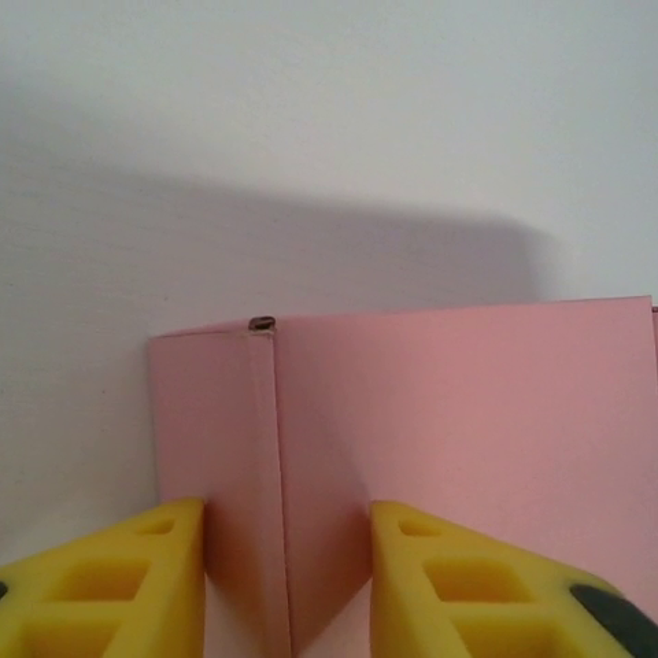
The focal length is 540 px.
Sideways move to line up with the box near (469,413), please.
3.5 cm right

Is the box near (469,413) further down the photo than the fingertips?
no

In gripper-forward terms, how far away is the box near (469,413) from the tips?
2.2 cm

